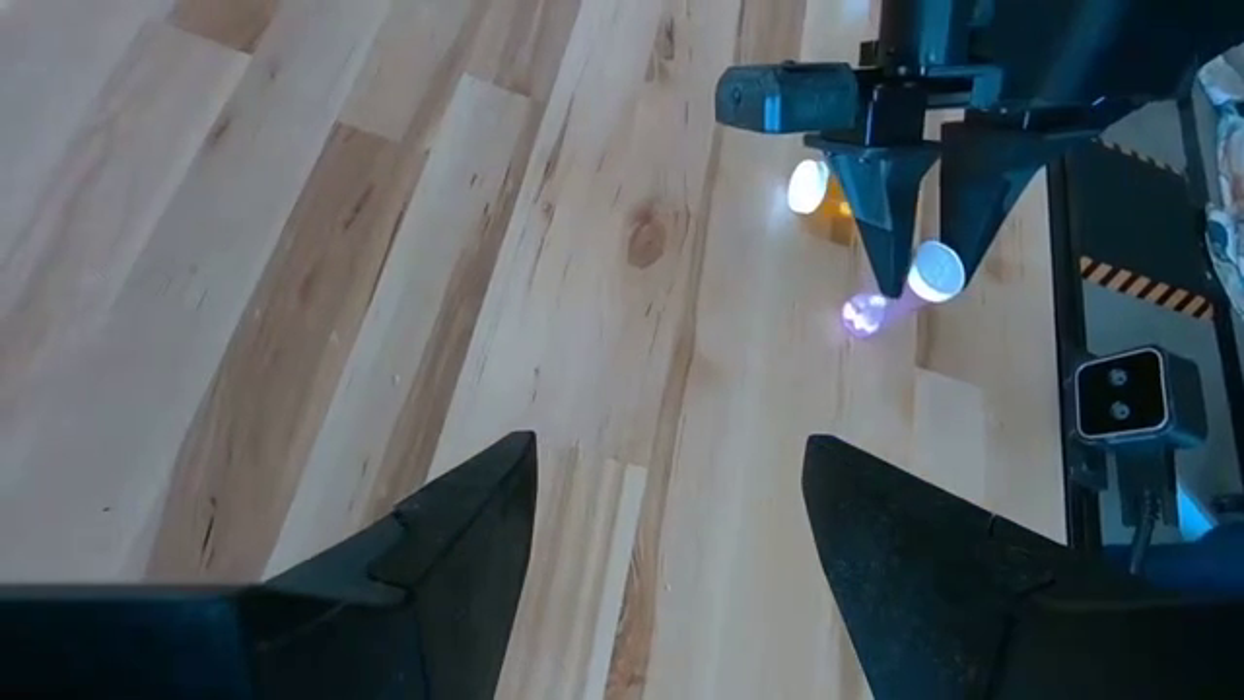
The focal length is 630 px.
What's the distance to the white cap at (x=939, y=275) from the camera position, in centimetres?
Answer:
27.3 centimetres
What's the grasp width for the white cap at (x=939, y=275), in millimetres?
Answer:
23 millimetres
